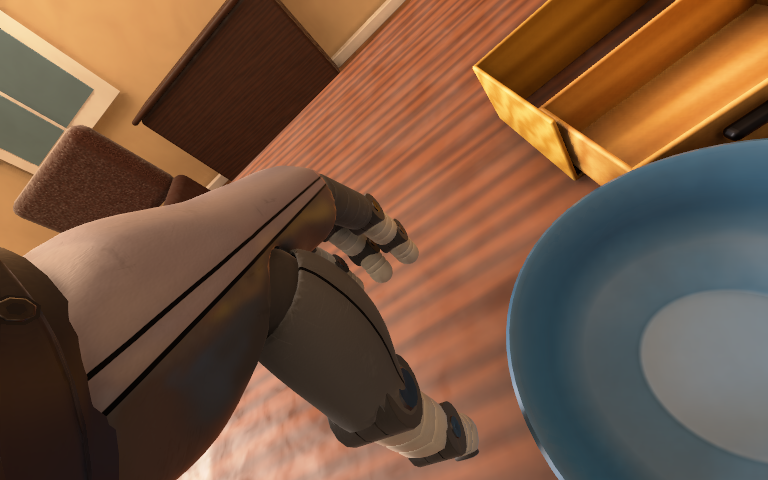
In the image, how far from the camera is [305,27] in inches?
109.21

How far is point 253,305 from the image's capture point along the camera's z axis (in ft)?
0.206

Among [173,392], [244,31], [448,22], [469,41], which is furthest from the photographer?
[244,31]

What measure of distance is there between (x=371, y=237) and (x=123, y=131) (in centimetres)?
370.2

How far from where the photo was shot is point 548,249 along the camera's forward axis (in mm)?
159

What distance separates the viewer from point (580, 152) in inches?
7.56

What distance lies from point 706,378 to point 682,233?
6.1cm

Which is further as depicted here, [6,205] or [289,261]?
[6,205]

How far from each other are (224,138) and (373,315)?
3113 mm

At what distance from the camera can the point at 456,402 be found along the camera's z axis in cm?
19.8

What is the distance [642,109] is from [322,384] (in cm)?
23.9

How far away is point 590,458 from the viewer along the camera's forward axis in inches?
4.99

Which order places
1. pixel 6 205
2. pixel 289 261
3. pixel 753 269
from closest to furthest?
pixel 289 261 → pixel 753 269 → pixel 6 205

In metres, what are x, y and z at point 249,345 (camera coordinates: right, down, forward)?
(-0.025, 0.019, 0.063)

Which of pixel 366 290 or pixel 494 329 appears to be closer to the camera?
pixel 494 329

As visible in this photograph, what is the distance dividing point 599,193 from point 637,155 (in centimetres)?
6.8

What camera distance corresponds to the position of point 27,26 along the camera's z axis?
237.0 cm

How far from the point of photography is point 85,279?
4.7cm

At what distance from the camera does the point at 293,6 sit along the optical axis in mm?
2662

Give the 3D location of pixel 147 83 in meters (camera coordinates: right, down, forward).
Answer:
(-1.923, -1.272, 2.765)

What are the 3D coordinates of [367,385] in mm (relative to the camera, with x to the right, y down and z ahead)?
(-4, 36, 84)

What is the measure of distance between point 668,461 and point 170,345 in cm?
17.1
